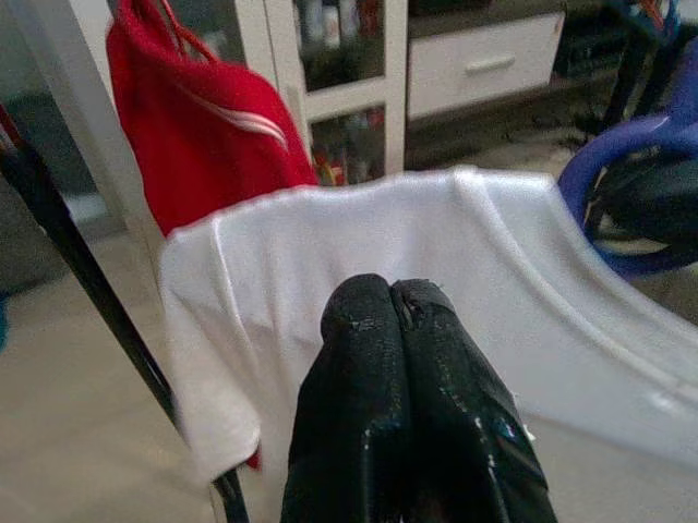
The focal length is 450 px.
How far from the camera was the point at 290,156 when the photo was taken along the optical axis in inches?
12.26

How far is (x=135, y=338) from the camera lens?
500 millimetres

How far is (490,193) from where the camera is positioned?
0.138m

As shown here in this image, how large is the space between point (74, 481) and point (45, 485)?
0.179 ft

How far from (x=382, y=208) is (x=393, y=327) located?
88 millimetres

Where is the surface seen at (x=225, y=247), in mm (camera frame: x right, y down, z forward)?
(-57, -5, 202)

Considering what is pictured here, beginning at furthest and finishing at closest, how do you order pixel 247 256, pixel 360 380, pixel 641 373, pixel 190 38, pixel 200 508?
pixel 200 508 → pixel 190 38 → pixel 247 256 → pixel 641 373 → pixel 360 380

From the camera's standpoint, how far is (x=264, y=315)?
8.30 inches

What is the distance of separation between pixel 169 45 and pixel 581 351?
330 millimetres

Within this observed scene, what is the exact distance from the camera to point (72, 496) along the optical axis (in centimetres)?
84.1

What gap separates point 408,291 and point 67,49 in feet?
3.693

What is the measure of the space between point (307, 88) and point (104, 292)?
80.0cm

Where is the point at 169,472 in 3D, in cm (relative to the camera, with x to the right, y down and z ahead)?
(-35.6, 41.4, 86.5)

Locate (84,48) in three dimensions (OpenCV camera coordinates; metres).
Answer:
(-0.507, -0.400, 0.842)

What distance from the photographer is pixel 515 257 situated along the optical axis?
0.467 feet

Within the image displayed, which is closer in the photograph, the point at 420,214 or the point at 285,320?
the point at 420,214

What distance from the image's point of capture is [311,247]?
0.182 m

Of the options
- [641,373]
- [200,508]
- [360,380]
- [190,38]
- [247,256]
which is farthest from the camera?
[200,508]

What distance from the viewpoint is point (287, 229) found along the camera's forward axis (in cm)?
18.4

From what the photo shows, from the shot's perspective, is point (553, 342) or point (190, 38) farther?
point (190, 38)

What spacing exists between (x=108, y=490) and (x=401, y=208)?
95.8 cm

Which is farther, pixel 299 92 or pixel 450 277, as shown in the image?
pixel 299 92

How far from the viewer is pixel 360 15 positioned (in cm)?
108.5
